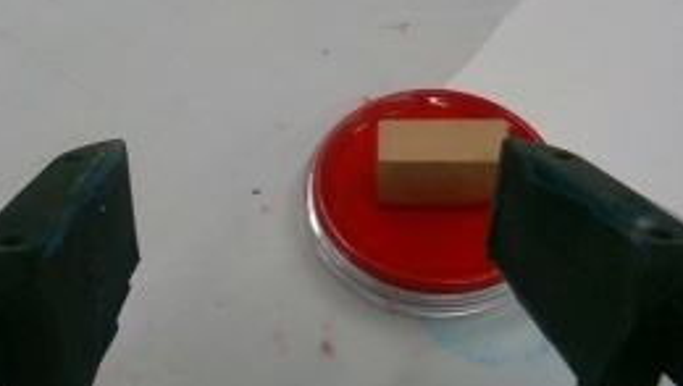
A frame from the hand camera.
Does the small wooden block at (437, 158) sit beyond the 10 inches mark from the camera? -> no
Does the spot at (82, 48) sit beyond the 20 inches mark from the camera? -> no
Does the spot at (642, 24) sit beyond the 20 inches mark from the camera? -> no
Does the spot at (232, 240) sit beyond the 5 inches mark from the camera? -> yes
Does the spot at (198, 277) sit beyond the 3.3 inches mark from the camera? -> yes
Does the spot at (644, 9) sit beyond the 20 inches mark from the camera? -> no
